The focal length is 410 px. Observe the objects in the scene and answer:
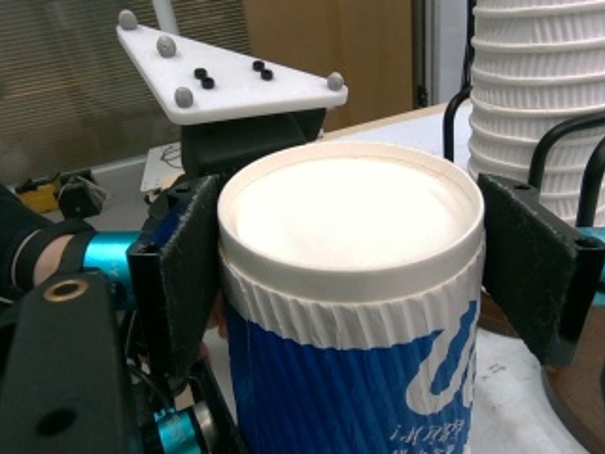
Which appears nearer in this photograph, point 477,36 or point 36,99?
point 477,36

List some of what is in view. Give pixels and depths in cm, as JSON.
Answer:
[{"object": "cup", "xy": [350, 313], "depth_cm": 7.4}]

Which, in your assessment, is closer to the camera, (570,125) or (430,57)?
(570,125)

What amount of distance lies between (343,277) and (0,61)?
2.460 metres

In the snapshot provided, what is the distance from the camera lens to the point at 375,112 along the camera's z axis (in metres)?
1.961

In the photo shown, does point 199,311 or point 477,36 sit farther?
point 477,36

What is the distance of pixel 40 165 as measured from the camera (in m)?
2.200

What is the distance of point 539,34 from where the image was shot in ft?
0.574

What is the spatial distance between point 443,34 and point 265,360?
2.005 metres

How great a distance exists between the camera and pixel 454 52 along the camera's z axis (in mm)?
1820

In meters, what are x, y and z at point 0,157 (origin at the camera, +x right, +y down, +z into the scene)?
(-1.523, -0.349, 2.111)

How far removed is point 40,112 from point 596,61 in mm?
2451

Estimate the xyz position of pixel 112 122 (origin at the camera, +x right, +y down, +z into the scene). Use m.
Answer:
(-1.034, -0.572, 2.264)

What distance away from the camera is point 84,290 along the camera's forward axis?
6.9cm

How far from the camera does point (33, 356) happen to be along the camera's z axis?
0.182 ft

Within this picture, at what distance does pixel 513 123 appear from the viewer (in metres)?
0.199

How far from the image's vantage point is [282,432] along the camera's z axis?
0.089 metres

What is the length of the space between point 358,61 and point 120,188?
4.533ft
